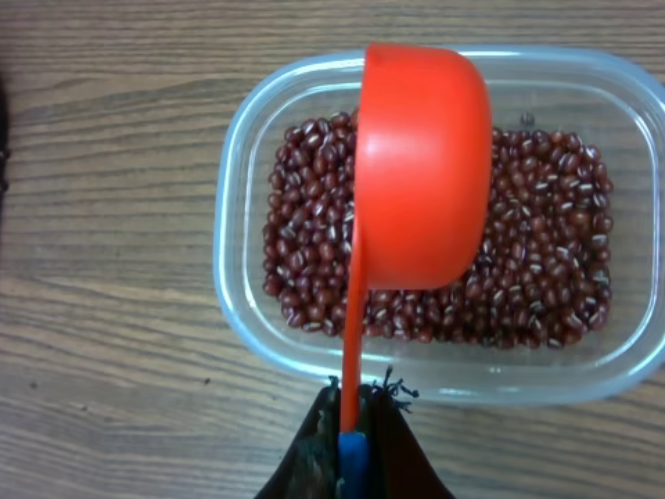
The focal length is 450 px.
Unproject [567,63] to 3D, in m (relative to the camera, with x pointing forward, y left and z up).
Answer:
(0.139, -0.076, 0.060)

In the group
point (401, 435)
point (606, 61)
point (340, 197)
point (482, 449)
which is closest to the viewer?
point (401, 435)

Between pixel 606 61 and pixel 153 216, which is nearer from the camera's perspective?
pixel 606 61

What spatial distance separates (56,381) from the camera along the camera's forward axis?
26.6 cm

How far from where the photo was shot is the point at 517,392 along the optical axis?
0.455 ft

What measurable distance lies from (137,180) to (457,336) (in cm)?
19.5

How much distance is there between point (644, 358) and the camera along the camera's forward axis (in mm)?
128

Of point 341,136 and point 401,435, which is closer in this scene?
point 401,435

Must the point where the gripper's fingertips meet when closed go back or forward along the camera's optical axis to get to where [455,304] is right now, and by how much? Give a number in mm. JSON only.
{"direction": "forward", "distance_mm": 81}

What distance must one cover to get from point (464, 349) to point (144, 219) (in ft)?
0.612

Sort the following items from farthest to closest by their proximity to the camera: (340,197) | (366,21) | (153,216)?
(153,216)
(366,21)
(340,197)

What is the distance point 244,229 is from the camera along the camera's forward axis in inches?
6.73

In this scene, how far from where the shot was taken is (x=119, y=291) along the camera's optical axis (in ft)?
0.851

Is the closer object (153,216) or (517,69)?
(517,69)

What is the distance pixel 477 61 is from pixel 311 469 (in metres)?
0.137

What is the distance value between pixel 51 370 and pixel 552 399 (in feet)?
0.864

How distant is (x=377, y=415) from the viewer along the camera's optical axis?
78 mm

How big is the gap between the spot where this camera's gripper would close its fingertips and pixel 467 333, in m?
0.091

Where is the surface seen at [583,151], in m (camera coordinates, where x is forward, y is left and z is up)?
(0.169, -0.099, 0.038)

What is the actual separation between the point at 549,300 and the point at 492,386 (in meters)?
0.048

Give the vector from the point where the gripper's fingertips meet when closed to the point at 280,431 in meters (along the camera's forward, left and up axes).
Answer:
(0.136, 0.033, -0.058)

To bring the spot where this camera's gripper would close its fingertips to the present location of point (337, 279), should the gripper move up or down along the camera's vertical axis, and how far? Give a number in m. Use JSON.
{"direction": "up", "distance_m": 0.023}

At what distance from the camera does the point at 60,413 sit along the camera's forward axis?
10.38 inches

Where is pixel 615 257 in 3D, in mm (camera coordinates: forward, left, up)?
(173, -114, -3)

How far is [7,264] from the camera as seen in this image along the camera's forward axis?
0.916 feet

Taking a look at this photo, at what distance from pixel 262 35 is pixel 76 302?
183 millimetres

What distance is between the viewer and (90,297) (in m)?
0.264
